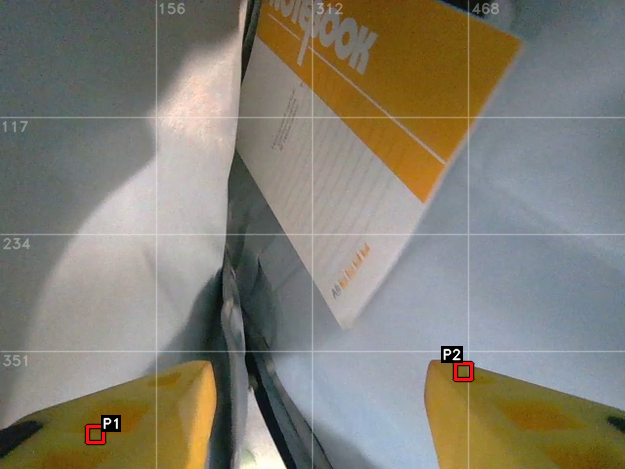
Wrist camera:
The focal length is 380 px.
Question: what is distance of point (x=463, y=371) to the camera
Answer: 8.1 cm.

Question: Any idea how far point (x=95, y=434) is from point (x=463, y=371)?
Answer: 7.0 cm.

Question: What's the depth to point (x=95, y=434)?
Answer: 6.2 cm.

